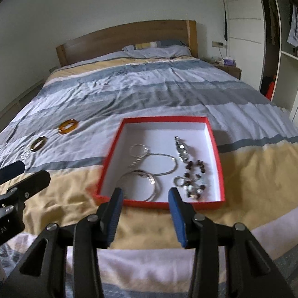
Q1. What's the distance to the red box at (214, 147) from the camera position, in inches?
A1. about 9.8 in

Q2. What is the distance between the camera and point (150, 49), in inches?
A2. about 49.8 in

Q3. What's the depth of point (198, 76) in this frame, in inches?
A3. about 26.3 in

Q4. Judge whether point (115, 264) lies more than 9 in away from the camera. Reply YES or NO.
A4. NO

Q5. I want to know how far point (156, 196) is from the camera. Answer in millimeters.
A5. about 234 mm

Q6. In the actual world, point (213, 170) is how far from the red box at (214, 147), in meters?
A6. about 0.045 m

